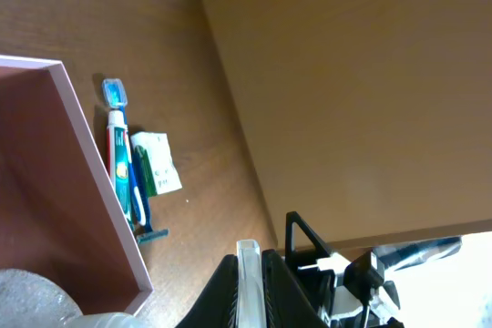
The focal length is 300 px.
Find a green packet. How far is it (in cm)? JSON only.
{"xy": [151, 150], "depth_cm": 39.4}
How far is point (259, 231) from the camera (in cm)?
81.6
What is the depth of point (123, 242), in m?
0.235
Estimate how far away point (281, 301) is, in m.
0.064
